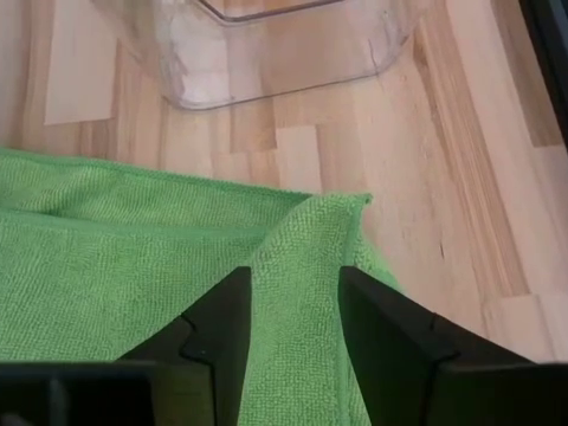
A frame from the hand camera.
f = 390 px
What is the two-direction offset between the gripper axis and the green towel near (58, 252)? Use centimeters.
left by 12.4 cm; down by 3.7 cm
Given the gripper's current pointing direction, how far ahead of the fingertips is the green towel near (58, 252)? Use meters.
~0.092 m
